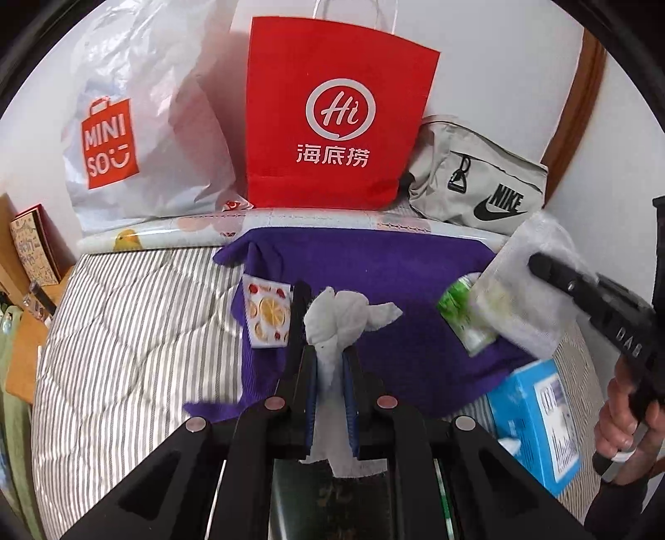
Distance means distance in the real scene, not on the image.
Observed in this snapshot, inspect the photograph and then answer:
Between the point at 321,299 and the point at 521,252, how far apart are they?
0.164 m

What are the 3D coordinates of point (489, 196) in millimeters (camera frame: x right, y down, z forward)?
(268, -154, 342)

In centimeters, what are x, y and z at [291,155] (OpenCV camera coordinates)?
(-4.7, -17.2, 29.4)

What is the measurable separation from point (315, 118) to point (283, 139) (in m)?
0.048

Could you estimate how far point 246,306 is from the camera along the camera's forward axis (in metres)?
0.204

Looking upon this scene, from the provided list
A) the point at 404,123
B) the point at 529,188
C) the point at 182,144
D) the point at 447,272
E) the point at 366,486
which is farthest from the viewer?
the point at 529,188

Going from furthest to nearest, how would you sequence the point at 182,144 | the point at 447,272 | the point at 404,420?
the point at 447,272 → the point at 182,144 → the point at 404,420

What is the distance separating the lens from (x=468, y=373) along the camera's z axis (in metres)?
0.233

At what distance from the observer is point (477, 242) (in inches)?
13.39

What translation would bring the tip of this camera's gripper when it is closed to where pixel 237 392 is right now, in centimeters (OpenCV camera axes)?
(-7.9, 5.6, 7.0)

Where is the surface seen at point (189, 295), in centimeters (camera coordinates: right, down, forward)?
(-15.1, 0.7, 25.0)

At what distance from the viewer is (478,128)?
11.67 inches

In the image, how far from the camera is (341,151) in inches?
11.77

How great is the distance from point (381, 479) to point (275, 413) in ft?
0.344

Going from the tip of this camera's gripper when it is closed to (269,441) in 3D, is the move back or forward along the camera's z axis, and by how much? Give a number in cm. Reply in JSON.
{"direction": "back", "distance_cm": 6.4}

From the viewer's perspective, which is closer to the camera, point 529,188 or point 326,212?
point 326,212

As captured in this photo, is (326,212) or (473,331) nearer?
(473,331)

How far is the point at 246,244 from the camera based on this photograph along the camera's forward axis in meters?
0.255

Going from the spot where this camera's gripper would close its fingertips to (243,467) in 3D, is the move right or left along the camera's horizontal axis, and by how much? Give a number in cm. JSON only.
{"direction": "left", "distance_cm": 2.1}

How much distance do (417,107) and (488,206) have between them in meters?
0.207

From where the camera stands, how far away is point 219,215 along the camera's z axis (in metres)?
0.274

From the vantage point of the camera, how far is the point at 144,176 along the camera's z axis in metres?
0.204

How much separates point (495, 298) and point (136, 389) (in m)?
0.323

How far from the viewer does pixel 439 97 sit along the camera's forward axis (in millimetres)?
335

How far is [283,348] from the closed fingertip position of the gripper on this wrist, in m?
0.092

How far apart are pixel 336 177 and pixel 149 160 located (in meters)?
0.241

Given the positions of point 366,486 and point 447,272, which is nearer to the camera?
point 366,486
